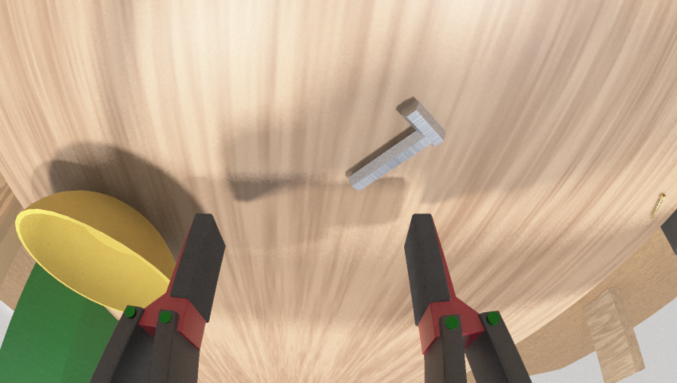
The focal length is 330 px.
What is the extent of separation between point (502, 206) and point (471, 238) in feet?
0.10

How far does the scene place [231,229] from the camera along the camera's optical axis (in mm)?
176

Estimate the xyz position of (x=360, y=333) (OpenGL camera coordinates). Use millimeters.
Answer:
(21, -134, -291)

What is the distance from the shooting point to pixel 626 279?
1.74 metres

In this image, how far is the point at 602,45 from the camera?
0.302 feet

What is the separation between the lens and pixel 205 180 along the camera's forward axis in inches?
5.85

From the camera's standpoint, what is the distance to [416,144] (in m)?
0.12

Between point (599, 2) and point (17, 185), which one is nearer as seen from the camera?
point (599, 2)

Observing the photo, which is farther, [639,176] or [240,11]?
[639,176]

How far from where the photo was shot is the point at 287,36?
0.10 m

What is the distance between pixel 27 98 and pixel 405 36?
0.18 meters

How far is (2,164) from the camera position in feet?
0.45

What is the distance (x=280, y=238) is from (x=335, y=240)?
0.101 ft

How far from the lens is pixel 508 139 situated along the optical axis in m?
0.13

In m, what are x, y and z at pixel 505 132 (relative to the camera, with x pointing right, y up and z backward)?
(0.071, 0.025, -0.126)

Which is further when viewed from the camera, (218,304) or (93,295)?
(218,304)

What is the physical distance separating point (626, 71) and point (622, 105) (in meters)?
0.02

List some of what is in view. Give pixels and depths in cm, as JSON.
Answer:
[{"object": "bowl", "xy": [93, 252], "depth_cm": 18.4}, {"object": "bolt", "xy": [658, 205], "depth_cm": 15.6}, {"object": "hex key", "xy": [402, 147], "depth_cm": 12.6}]
